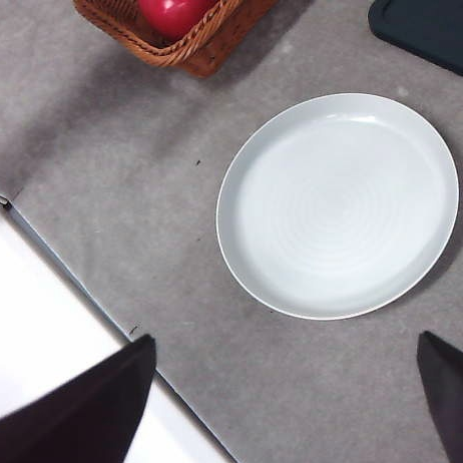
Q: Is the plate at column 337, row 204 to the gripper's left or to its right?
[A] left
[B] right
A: B
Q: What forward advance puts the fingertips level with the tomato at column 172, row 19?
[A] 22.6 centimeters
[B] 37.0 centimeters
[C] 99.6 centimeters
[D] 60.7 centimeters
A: B
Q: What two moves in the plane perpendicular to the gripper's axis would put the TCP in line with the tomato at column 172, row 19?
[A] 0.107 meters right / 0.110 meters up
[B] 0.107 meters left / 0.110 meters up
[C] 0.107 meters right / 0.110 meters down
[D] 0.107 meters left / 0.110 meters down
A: B
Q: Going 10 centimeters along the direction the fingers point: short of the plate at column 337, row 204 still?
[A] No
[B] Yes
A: B
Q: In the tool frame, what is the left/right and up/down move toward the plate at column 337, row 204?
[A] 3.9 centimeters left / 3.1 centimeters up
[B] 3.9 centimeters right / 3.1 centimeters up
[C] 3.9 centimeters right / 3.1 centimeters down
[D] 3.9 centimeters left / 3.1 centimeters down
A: C
